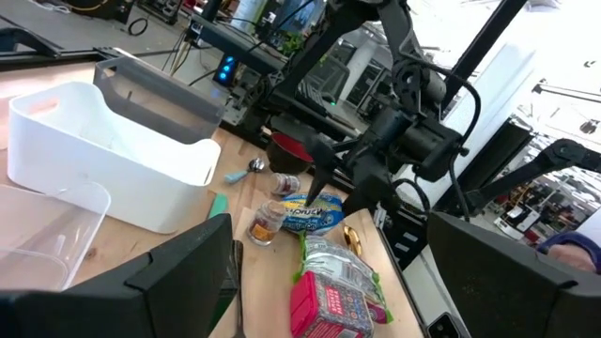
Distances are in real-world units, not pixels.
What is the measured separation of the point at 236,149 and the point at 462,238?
0.620 metres

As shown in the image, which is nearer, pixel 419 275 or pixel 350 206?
pixel 350 206

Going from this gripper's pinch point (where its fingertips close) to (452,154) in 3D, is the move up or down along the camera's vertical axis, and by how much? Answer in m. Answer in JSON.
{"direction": "up", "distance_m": 0.043}

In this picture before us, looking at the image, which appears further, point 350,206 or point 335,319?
point 350,206

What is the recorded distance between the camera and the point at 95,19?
3.875 m

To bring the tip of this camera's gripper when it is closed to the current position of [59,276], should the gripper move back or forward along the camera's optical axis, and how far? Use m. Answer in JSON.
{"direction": "forward", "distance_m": 0.147}

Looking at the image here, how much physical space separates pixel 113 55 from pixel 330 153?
1.916 ft

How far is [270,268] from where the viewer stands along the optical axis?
40.6cm

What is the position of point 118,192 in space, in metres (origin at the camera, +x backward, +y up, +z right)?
(-0.320, -0.022, -0.195)

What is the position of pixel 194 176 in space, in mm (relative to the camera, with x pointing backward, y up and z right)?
(-443, -7, -158)

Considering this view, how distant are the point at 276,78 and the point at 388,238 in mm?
541

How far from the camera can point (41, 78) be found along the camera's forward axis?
48.6 cm

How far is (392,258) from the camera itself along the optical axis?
0.630 meters

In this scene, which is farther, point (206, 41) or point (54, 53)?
point (206, 41)

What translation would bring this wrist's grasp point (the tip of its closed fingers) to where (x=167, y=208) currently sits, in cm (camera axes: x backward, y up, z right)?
(-22.3, -2.2, -15.9)

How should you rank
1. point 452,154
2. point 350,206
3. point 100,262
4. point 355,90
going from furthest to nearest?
1. point 355,90
2. point 350,206
3. point 452,154
4. point 100,262

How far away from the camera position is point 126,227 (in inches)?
13.21

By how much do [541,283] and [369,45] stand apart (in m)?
3.734

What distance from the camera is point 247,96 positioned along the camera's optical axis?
730mm

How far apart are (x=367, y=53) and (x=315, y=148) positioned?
3371 millimetres

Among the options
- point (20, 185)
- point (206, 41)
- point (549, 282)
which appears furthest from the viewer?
point (206, 41)

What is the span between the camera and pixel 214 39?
3.800ft

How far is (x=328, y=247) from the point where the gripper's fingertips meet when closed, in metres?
0.340

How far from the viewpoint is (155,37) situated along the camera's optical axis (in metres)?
4.556

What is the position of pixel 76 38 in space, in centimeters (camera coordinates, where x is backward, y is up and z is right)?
(-304.5, 135.7, -229.5)

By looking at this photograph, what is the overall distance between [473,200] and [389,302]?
50.5 centimetres

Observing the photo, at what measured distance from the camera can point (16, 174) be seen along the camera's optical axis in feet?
0.998
